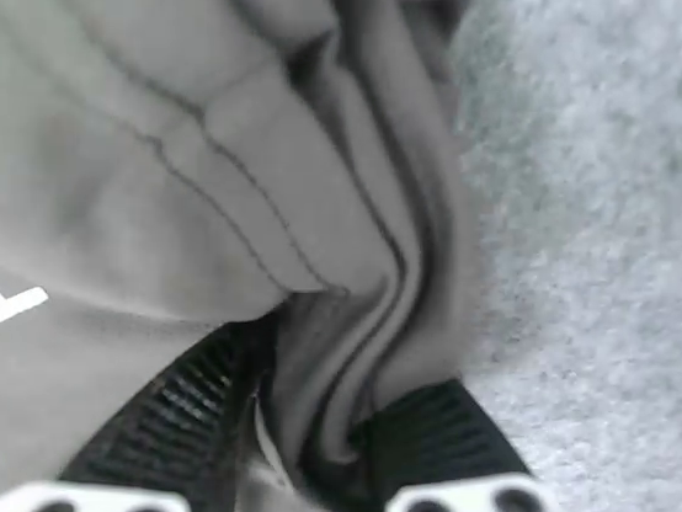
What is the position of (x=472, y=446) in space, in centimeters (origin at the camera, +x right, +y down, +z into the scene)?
(2.0, 3.0, 8.8)

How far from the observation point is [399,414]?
0.097 meters

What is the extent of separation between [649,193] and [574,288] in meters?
0.024

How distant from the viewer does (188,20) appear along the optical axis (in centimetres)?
8.0

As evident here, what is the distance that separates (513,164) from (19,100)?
0.083 metres

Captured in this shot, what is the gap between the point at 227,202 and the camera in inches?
3.76

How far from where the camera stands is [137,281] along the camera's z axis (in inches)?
4.12

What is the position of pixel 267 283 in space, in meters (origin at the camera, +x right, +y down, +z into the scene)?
(-0.014, 0.005, 0.104)

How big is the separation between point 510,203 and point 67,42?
0.078 metres

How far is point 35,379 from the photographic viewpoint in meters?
0.129

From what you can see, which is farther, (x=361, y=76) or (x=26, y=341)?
(x=26, y=341)

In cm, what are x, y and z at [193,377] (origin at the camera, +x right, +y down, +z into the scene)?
(-2.7, 2.2, 10.3)

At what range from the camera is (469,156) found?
0.096 m

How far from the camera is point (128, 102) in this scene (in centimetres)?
8.8

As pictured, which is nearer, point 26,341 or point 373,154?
point 373,154

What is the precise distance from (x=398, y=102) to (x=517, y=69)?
0.020 meters

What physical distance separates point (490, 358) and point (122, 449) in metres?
0.080

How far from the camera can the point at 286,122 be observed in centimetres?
8.7

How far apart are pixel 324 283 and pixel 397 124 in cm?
3.0

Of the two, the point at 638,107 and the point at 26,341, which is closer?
the point at 638,107

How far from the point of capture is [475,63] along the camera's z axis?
0.086 metres
